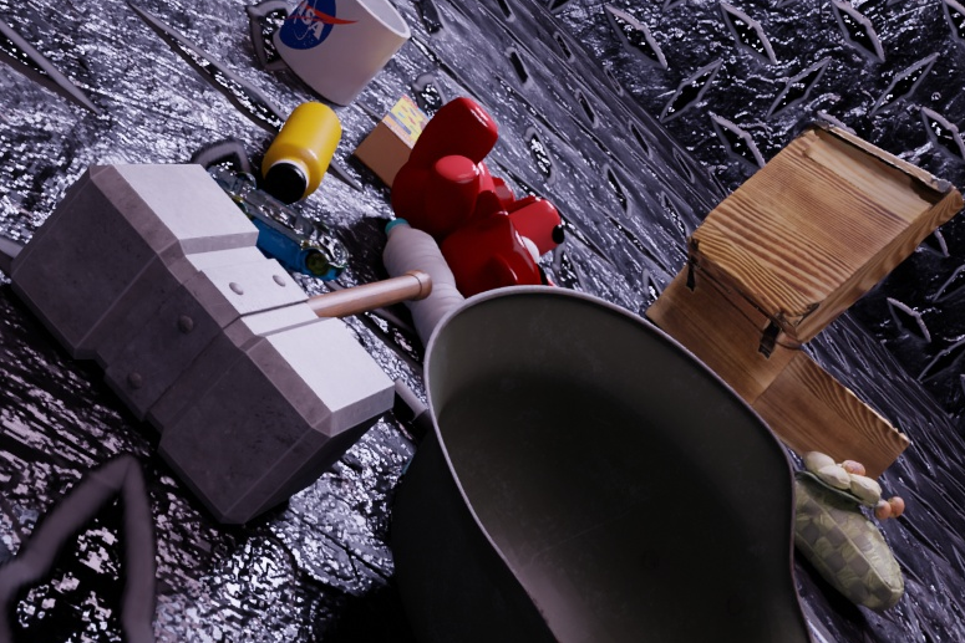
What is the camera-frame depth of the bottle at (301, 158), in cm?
85.8
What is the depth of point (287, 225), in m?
0.733
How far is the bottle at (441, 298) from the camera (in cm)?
87.2
